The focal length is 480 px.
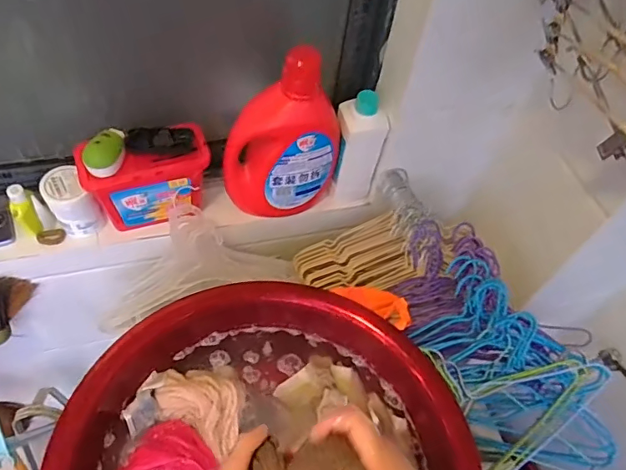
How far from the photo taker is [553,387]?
88.6 centimetres

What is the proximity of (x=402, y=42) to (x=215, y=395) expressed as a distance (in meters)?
0.631

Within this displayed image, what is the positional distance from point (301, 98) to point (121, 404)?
0.553m

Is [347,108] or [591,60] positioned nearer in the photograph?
[591,60]

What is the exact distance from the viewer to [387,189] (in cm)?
95.4

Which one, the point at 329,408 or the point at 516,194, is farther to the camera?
the point at 516,194

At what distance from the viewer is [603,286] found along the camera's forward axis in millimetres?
1101

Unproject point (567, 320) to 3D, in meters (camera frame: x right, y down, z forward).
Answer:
(0.619, 0.212, 1.188)

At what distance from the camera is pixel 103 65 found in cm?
79.3

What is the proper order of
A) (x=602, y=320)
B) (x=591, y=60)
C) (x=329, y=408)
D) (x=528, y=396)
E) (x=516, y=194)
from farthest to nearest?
(x=602, y=320) > (x=516, y=194) > (x=528, y=396) > (x=329, y=408) > (x=591, y=60)

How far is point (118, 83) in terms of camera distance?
0.820 metres

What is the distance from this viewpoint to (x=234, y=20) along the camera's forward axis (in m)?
0.810

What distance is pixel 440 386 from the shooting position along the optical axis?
70.6cm

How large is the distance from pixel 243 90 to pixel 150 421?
59.1 centimetres

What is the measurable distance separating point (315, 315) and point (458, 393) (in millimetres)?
273

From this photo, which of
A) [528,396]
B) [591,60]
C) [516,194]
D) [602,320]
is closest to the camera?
[591,60]

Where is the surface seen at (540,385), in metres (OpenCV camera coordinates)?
(0.415, 0.276, 0.879)

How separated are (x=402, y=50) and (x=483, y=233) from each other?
1.514ft

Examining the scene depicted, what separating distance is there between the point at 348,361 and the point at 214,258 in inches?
12.11

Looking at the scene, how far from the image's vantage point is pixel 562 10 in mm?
627

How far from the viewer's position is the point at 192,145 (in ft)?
2.742

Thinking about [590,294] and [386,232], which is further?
[590,294]

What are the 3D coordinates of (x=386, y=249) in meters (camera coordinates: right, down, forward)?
(0.142, 0.029, 0.946)
